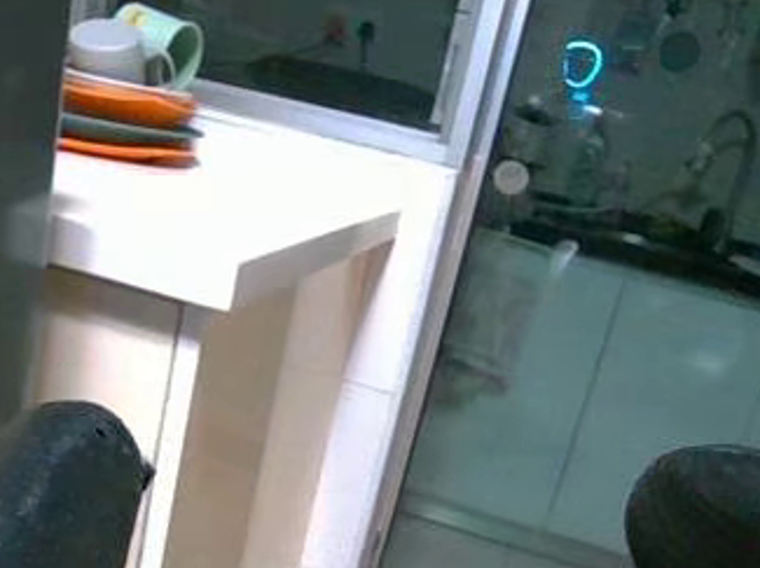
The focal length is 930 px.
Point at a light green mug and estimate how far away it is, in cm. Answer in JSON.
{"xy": [171, 38], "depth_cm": 95.0}
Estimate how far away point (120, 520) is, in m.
0.094
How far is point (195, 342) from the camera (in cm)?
63.2
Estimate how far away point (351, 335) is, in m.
1.057
